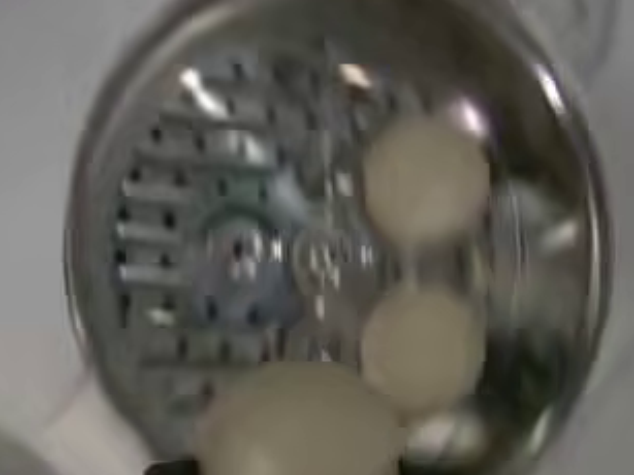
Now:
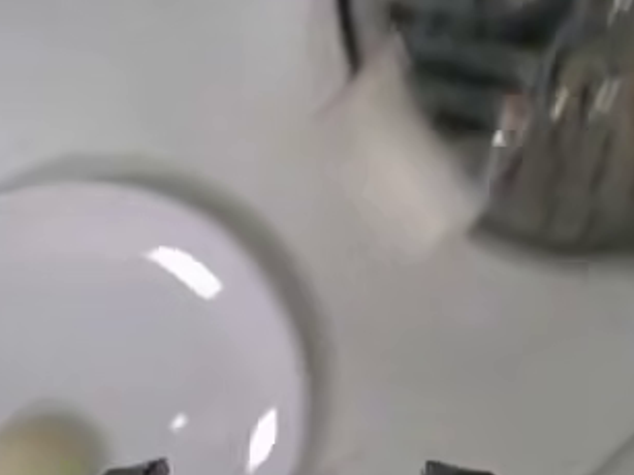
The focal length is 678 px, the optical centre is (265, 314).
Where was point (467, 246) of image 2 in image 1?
out of view
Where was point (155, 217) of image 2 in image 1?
out of view
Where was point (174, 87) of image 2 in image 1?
out of view
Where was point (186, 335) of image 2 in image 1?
out of view
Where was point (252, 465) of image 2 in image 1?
out of view
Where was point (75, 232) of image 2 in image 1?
out of view
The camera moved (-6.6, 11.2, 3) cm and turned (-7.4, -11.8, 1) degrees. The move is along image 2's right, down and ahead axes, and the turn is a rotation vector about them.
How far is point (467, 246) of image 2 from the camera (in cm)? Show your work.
In image 1: out of view, so can't triangulate
Estimated depth ≈ 51.4 cm
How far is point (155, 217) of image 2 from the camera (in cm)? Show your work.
In image 1: out of view, so can't triangulate
Estimated depth ≈ 47.7 cm
